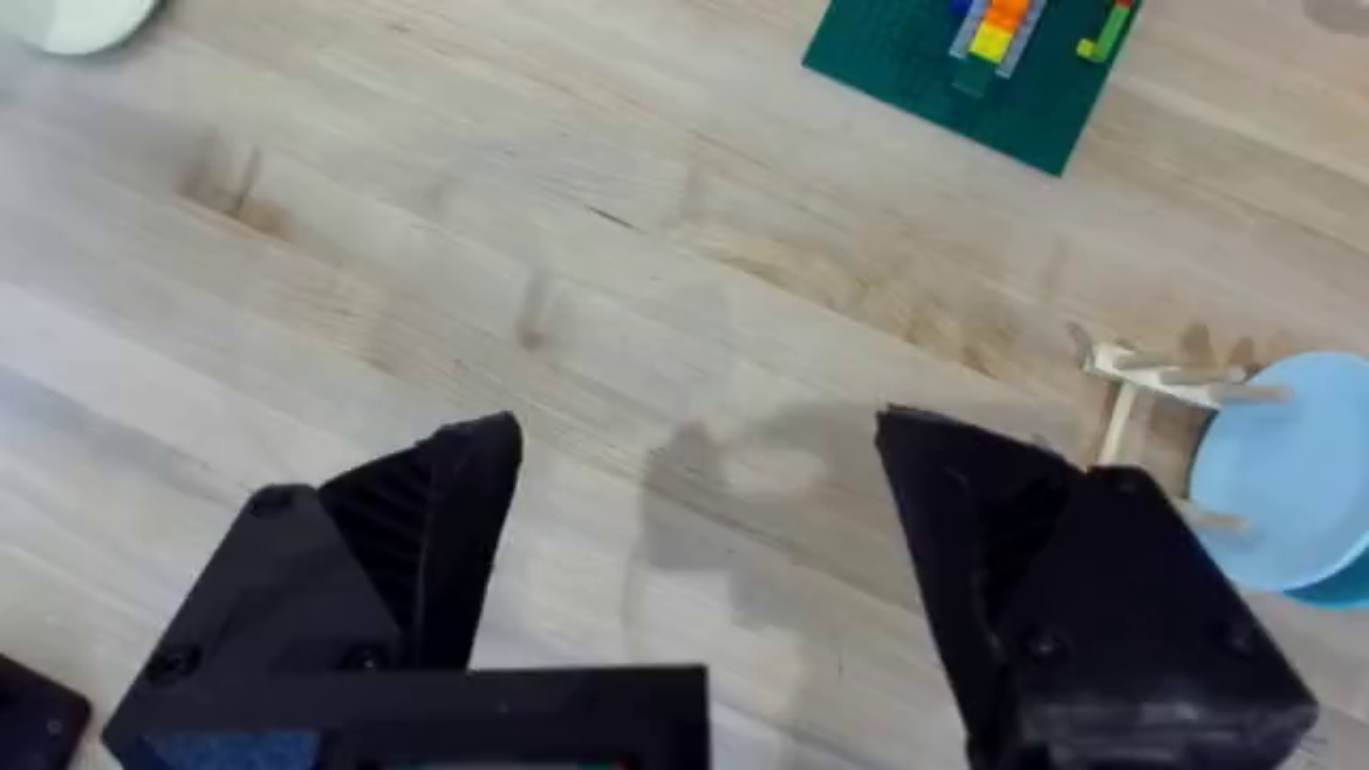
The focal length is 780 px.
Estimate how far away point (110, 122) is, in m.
0.476
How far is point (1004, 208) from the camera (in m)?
0.440
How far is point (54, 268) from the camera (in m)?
0.472
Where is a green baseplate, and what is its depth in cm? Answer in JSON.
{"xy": [882, 43], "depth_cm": 44.8}
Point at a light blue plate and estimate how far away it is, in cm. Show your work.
Position in the image: (1280, 460)
Opposite edges: (1279, 362), (1279, 589)
Apparent size = 589 - 362 = 227 px
True size ~ 11.3 cm
Depth = focal length * true size / apparent size = 780 * 11.3 / 227 = 38.8 cm
